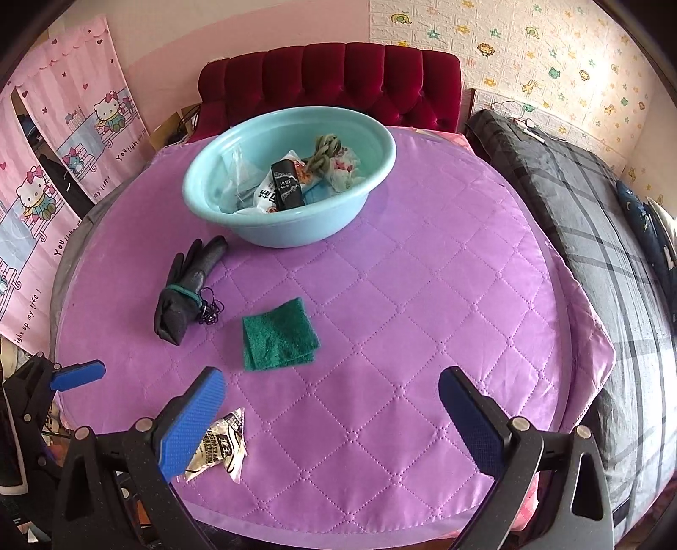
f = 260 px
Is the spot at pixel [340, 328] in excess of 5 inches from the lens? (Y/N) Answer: Y
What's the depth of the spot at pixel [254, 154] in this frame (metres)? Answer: 0.360
